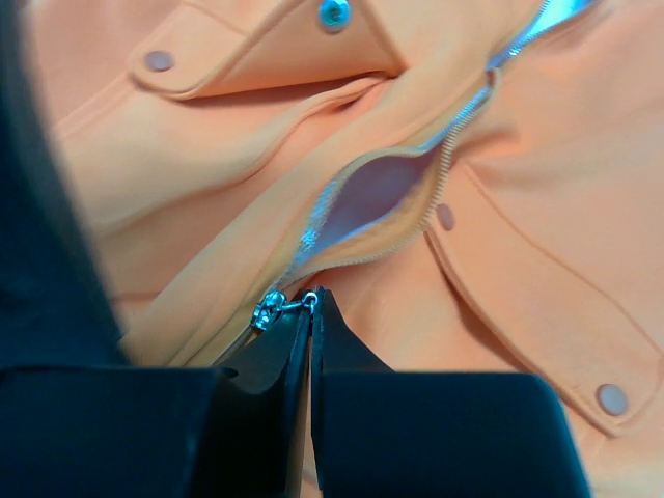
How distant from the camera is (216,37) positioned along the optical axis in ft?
0.792

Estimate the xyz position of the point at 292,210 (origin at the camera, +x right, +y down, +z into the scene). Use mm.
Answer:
(-16, -18, 158)

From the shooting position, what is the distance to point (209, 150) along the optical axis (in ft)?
0.713

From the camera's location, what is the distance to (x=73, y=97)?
0.224 metres

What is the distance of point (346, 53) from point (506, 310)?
163 millimetres

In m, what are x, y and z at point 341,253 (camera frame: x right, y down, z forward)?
(0.004, -0.001, 0.162)

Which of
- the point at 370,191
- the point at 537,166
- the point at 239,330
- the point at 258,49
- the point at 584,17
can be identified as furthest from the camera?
the point at 584,17

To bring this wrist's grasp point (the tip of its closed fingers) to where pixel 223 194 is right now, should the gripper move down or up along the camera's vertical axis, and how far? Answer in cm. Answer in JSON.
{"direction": "up", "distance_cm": 4.8}

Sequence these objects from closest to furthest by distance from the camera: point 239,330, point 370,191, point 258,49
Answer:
point 239,330
point 370,191
point 258,49

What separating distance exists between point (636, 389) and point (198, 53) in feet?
0.981

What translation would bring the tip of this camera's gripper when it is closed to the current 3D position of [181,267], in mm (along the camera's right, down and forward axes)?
(-70, -10, 56)

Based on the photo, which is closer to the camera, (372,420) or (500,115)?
(372,420)

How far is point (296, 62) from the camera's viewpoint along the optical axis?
0.712 ft

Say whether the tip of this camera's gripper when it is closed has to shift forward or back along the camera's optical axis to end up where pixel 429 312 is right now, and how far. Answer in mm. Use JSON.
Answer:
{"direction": "forward", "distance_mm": 71}

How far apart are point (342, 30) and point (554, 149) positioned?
0.548ft

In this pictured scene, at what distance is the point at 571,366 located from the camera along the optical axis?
0.208 meters

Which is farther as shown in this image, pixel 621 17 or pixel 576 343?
pixel 621 17

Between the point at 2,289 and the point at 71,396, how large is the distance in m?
0.062

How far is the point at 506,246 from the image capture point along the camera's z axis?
24.0cm

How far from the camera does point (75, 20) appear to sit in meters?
0.239

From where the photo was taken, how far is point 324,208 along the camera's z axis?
0.156 m

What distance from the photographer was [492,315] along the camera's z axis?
0.703 feet

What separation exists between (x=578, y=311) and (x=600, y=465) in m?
0.076

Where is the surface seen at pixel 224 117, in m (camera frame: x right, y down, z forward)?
(-0.061, -0.078, 0.229)

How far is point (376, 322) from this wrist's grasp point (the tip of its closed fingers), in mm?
70

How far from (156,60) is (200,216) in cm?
9.8
